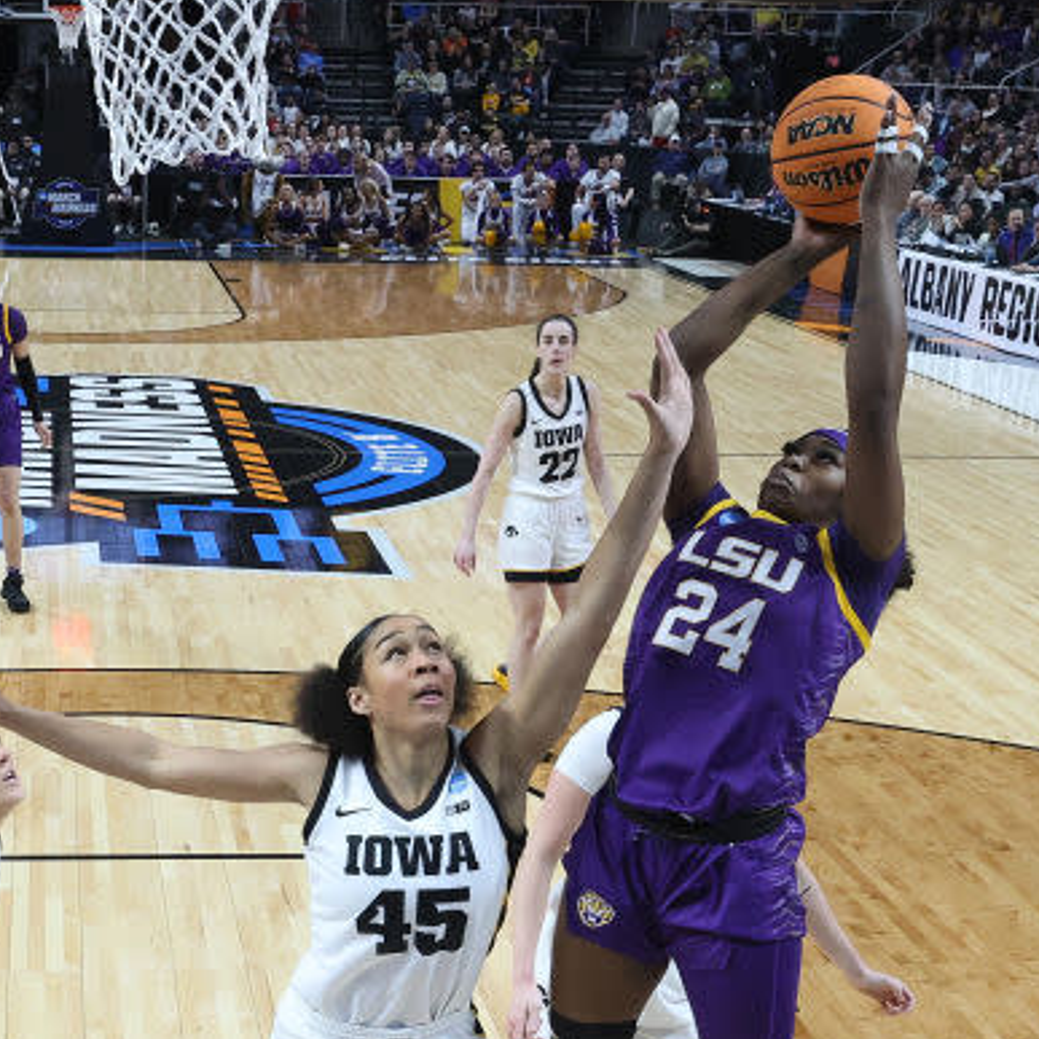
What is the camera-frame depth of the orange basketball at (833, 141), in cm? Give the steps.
Edge pixels: (874, 77), (794, 211)
Physical span parallel to the image plane ≈ 25.8 cm
Span in the image = sqrt((874 - 794)^2 + (211 - 77)^2) = 156 px
Focal length ≈ 2050 px
Depth = focal length * physical span / span in the image = 2050 * 25.8 / 156 = 339.0 cm
